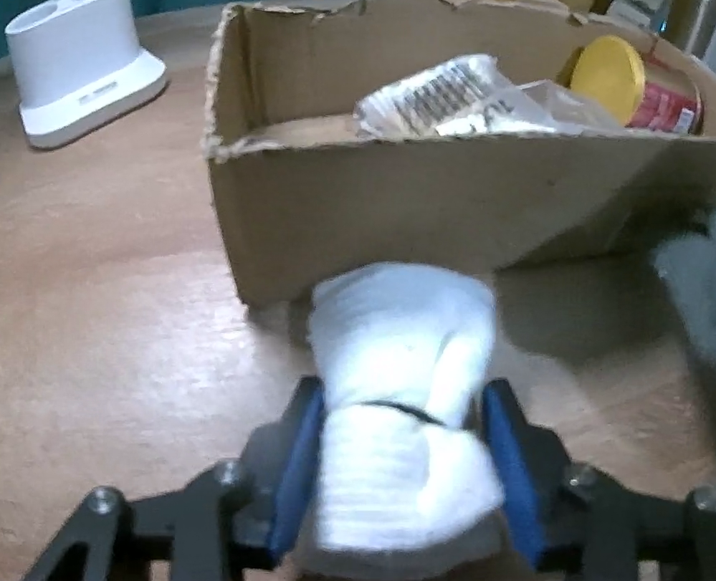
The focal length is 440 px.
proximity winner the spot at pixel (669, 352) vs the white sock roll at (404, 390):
The white sock roll at (404, 390).
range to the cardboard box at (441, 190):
11 cm.
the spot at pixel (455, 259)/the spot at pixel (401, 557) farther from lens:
The spot at pixel (455, 259).
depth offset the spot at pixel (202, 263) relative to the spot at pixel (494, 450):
6 cm.
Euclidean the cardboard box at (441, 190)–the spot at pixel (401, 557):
9 cm.
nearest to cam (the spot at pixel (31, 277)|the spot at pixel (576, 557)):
The spot at pixel (576, 557).
